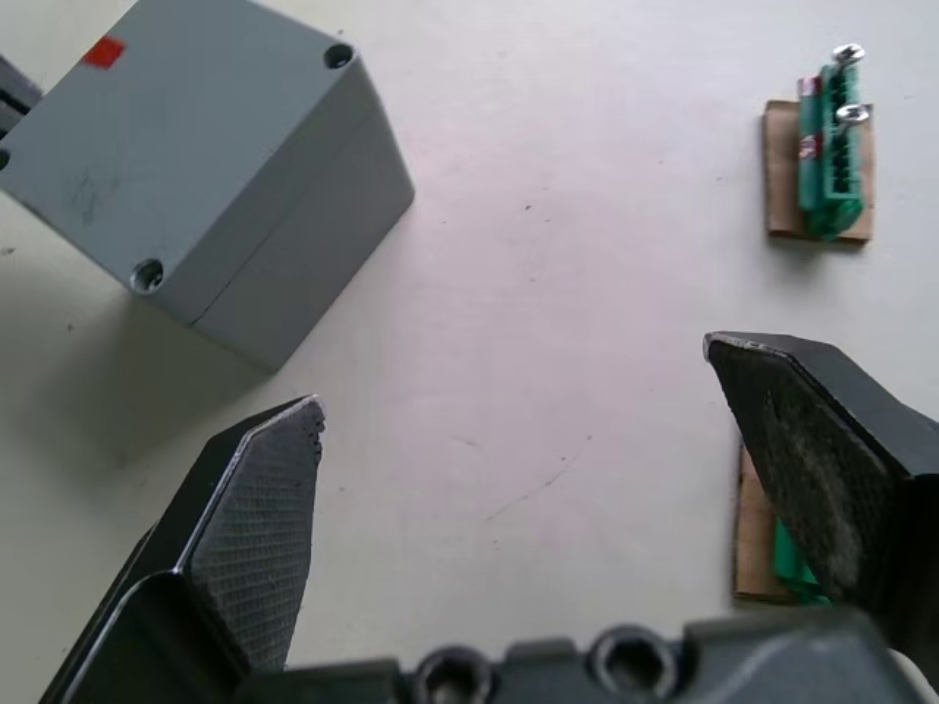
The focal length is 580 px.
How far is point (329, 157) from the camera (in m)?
0.145
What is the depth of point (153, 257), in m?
0.124
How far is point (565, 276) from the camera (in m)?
0.177
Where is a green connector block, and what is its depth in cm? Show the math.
Location: (829, 154)
Endpoints: (831, 66), (831, 238)
Span in pixels = 238 - 66 = 172 px
True span ~ 5.0 cm
Distance = focal length * true span / span in pixels = 580 * 5.0 / 172 = 16.9 cm
